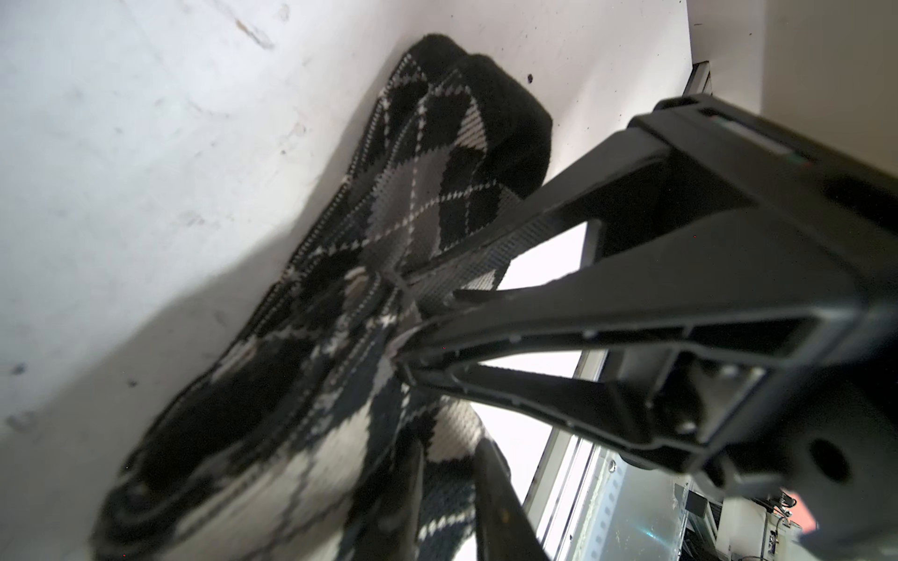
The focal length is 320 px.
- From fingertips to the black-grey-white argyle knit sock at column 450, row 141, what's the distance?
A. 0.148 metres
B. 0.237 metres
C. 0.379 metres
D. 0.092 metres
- D. 0.092 metres
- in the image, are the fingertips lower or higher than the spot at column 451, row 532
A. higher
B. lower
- A. higher
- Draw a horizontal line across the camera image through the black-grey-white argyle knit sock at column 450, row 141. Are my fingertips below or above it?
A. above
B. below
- B. below
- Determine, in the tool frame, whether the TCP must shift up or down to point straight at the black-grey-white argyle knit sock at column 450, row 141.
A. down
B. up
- B. up
